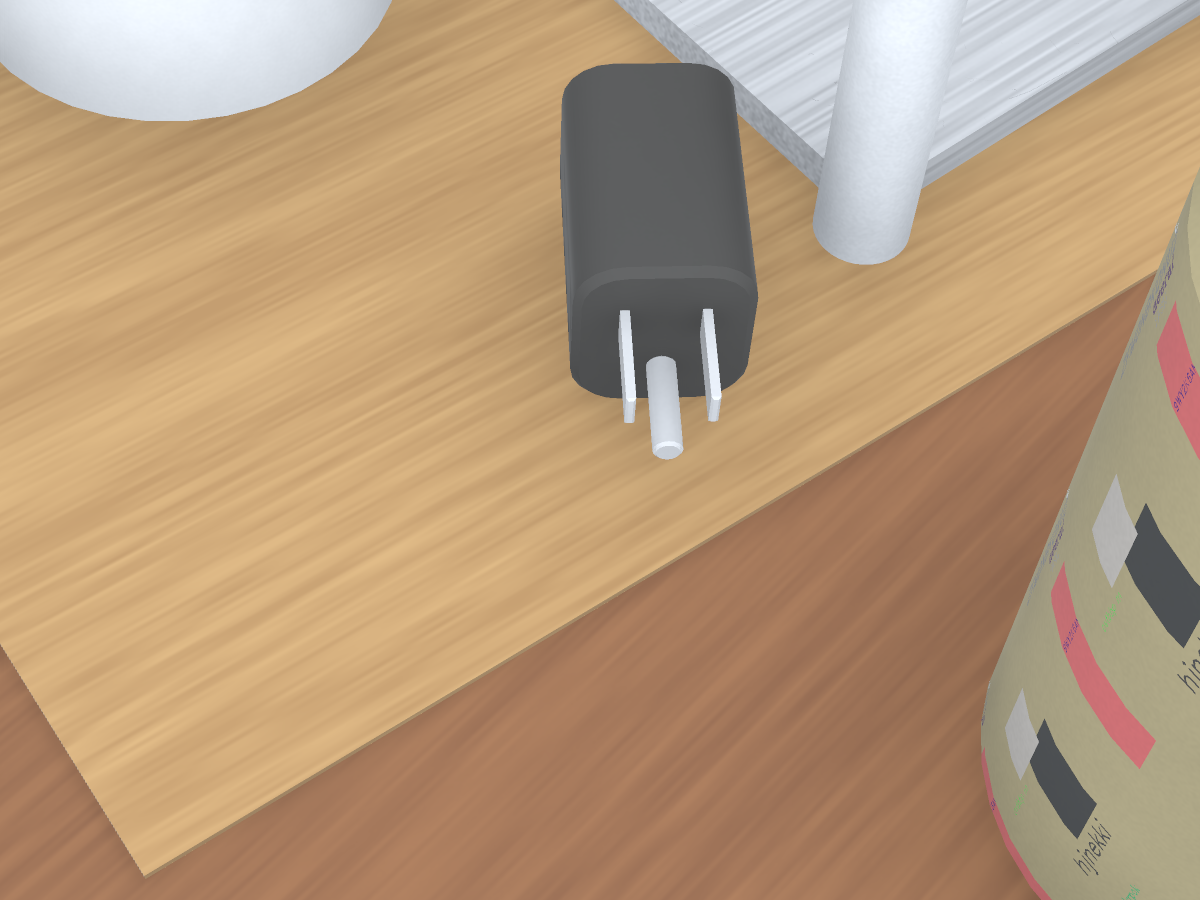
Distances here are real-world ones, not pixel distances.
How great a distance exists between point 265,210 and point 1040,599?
0.158 meters

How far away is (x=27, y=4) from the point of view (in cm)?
35.4

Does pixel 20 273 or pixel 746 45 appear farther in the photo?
pixel 746 45

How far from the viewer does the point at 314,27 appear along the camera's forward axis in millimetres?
366

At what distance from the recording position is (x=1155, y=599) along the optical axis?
23.0 cm

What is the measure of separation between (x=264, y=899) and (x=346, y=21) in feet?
0.529

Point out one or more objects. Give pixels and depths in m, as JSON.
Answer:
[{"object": "plug", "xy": [656, 239], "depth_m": 0.316}]

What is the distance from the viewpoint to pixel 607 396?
0.338 meters

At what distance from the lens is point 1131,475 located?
0.751 ft

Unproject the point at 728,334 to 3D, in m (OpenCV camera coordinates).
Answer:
(0.020, -0.018, 0.325)

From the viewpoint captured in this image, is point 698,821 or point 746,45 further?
point 746,45

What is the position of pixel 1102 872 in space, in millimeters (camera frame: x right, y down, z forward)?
(65, 55, 270)

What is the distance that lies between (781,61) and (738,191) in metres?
0.057

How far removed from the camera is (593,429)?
336 millimetres

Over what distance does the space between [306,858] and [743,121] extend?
0.157 meters

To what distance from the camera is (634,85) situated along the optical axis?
1.093 feet

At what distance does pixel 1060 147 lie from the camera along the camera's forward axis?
1.228 feet
